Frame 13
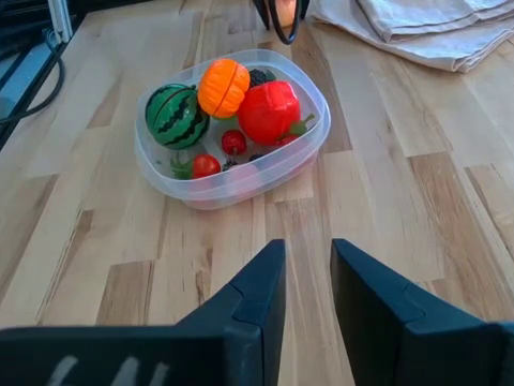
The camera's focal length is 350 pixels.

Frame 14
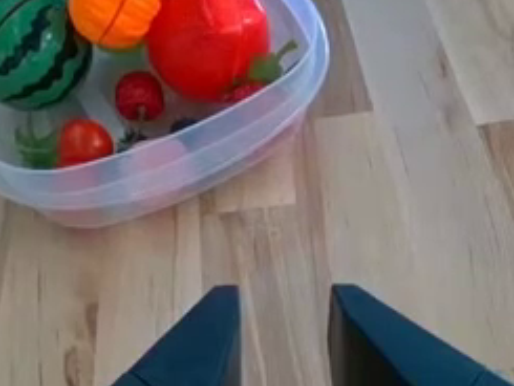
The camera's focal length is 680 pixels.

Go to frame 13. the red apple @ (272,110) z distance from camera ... 293 mm.
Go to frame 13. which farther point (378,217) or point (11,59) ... Point (11,59).
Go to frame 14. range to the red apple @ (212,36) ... 293 mm.
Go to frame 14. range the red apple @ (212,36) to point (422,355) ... 233 mm.
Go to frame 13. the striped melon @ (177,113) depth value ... 306 mm.
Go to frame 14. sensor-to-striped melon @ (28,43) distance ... 297 mm.
